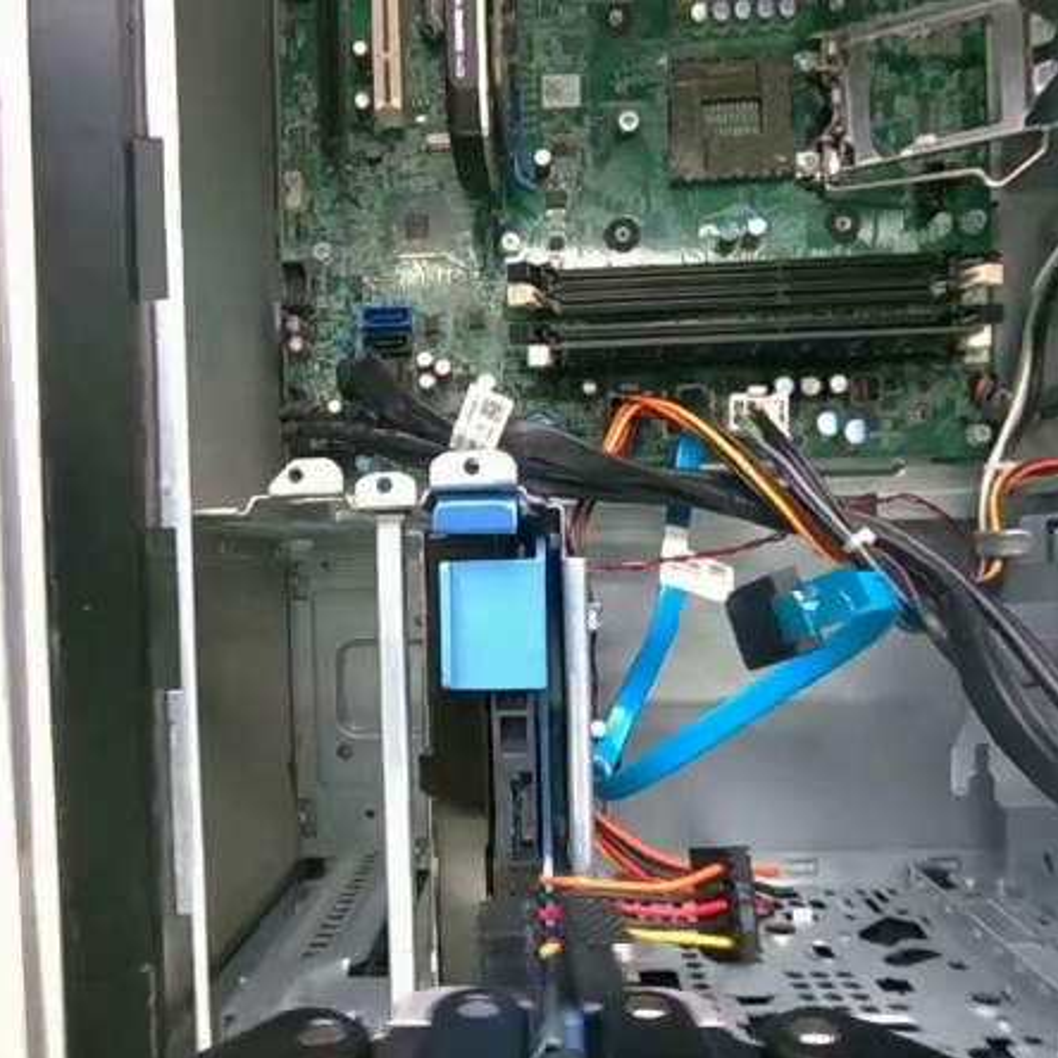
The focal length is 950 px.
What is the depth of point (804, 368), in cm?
31.9
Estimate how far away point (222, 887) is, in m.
0.25
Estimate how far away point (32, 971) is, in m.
0.37
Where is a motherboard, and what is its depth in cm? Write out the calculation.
Position in the image: (565, 201)
Opposite edges: (282, 231), (994, 231)
Span in the image = 994 - 282 = 712 px
True span ~ 24.5 cm
Depth = focal length * true span / span in the image = 950 * 24.5 / 712 = 32.7 cm
